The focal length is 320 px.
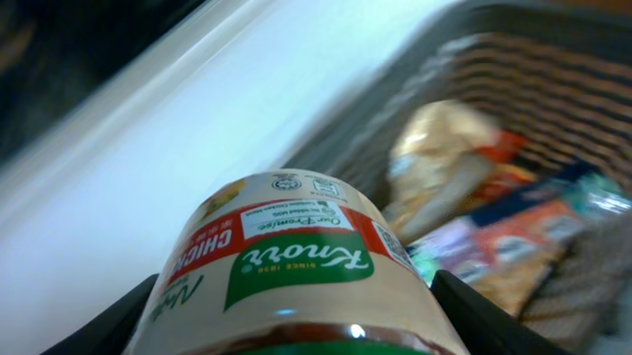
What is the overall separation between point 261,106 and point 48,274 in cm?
33.9

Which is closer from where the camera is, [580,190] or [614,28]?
[614,28]

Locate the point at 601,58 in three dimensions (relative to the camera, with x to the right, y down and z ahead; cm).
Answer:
(30.3, -12.8, 33.8)

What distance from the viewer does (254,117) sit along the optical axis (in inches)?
17.83

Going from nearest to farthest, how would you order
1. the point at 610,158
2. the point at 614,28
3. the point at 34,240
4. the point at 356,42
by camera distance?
1. the point at 614,28
2. the point at 34,240
3. the point at 610,158
4. the point at 356,42

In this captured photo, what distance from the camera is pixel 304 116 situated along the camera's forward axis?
51.1cm

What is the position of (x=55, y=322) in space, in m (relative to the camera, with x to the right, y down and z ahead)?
(-0.354, 0.195, 0.429)

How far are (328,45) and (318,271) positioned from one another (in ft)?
1.493

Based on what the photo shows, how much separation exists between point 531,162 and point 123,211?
57.1 centimetres

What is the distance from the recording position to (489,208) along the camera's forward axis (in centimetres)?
39.7

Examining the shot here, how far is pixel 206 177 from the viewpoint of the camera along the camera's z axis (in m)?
0.456

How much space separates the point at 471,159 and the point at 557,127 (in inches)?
4.33

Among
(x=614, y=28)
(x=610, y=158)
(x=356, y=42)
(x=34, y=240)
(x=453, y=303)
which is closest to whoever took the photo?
(x=453, y=303)

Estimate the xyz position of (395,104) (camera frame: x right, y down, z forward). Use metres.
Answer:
(0.099, -0.095, 0.408)

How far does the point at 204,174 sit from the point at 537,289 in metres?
0.456

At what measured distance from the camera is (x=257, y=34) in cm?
39.5

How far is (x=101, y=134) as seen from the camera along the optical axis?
0.366 m

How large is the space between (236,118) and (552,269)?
448mm

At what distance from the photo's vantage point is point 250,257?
0.218 ft

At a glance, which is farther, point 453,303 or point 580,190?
point 580,190

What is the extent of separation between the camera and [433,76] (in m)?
0.421

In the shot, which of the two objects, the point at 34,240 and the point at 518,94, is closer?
the point at 34,240

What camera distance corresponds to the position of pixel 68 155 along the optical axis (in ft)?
1.184
